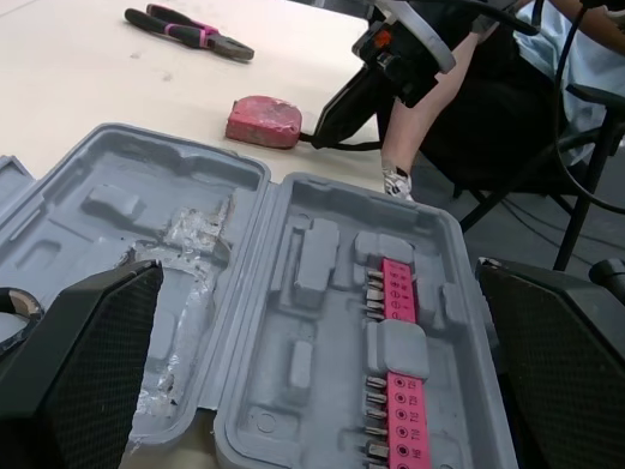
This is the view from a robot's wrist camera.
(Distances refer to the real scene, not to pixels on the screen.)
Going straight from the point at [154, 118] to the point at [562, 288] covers 352 millimetres.
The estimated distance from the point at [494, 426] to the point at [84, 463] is 184 millimetres.
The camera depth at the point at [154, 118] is 369 millimetres.
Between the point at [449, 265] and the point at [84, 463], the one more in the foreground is the point at [84, 463].
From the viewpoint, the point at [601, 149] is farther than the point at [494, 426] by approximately 783 millimetres.
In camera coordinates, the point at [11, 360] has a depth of 60 millimetres.
